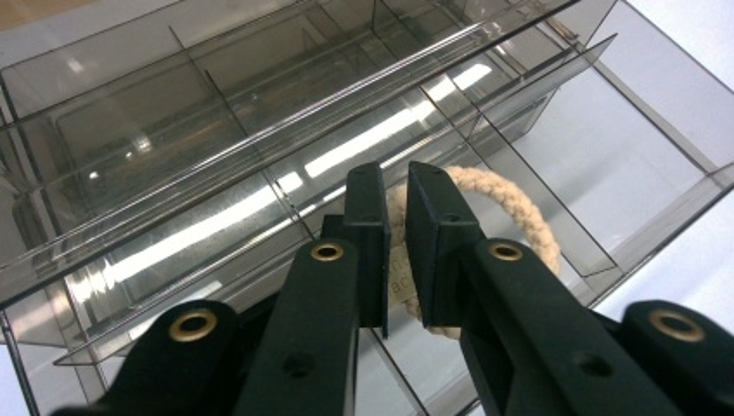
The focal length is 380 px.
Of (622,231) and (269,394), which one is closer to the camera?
(269,394)

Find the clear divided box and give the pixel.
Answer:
(215,130)

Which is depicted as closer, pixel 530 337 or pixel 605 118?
pixel 530 337

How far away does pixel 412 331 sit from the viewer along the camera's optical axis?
0.18 m

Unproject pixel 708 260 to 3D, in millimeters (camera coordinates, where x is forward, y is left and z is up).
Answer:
(201, -185, -28)

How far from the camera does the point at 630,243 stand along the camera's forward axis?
8.08 inches

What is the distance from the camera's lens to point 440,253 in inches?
3.20

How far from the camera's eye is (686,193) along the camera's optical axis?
0.22 meters

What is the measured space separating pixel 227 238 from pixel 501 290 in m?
0.17

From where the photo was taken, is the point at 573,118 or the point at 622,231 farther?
the point at 573,118

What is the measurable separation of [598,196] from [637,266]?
0.04m

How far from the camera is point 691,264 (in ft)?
0.66

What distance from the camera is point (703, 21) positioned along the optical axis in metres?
0.28

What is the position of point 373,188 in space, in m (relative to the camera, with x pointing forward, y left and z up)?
(0.098, -0.002, 0.005)

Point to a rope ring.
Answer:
(509, 212)

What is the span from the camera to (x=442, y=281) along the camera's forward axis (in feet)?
0.27

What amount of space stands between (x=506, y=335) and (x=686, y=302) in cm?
19.6

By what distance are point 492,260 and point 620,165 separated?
204 millimetres

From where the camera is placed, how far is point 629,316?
6.2 cm
